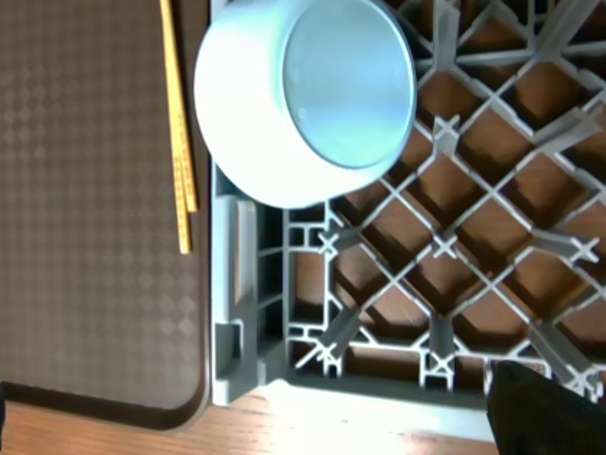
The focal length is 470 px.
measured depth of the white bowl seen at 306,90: 20.3 centimetres
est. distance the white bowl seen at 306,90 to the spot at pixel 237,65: 3.3 centimetres
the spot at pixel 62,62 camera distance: 37.2 centimetres
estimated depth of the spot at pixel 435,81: 29.9 centimetres
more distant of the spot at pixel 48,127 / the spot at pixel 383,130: The spot at pixel 48,127
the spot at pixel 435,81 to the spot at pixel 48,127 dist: 30.9 centimetres
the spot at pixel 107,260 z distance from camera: 36.8 centimetres
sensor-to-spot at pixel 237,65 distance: 20.6 centimetres
